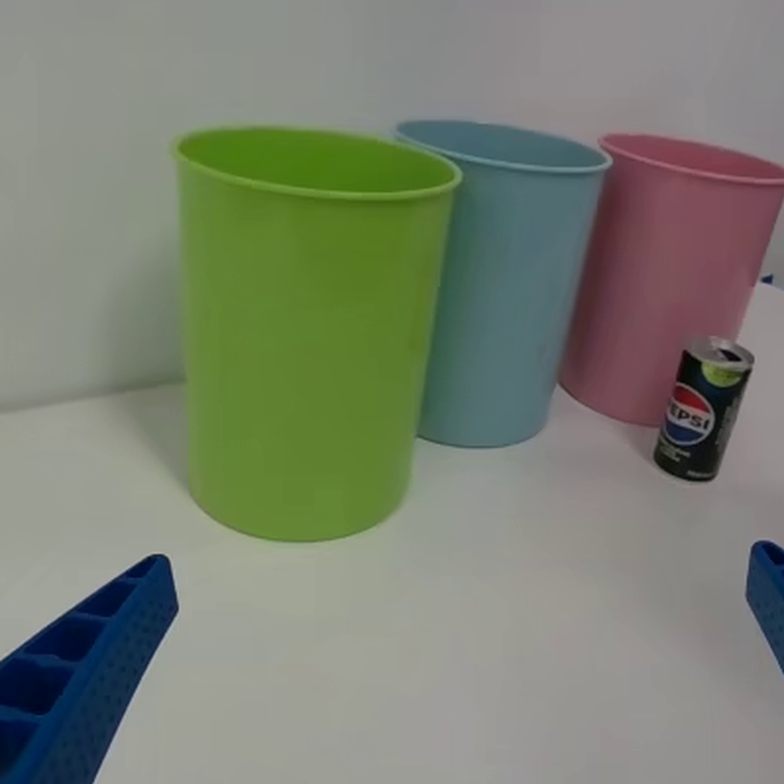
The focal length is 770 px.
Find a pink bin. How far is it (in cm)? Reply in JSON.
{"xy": [669, 246], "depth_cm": 58.4}
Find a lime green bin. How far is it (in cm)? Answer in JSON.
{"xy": [309, 299], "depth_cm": 39.0}
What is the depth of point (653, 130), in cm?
79.3
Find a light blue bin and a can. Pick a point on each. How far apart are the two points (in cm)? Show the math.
Light blue bin: pixel (521, 224), depth ≈ 49.2 cm
Can: pixel (706, 399), depth ≈ 53.6 cm
Offset in the image plane ≈ 17.4 cm
Depth offset = 53.6 - 49.2 = 4.4 cm
Straight-line distance = √(offset in the image plane² + depth offset²) = √(17.4² + 4.4²) = 17.9 cm
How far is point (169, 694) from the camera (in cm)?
35.4
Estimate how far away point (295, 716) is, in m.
0.352
